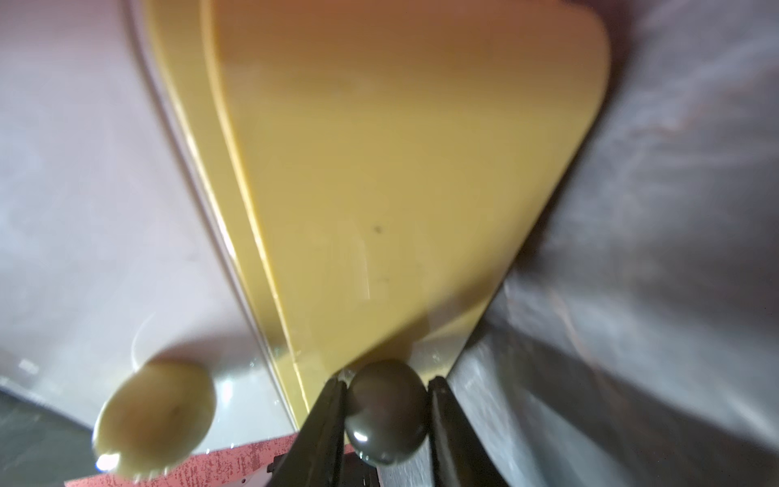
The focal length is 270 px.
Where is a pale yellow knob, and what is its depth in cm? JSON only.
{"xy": [155, 418], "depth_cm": 7.7}
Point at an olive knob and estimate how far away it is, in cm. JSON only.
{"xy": [385, 425], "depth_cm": 8.1}
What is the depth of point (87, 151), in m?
0.04
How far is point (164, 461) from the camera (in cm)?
7.9
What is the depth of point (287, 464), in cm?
6.1
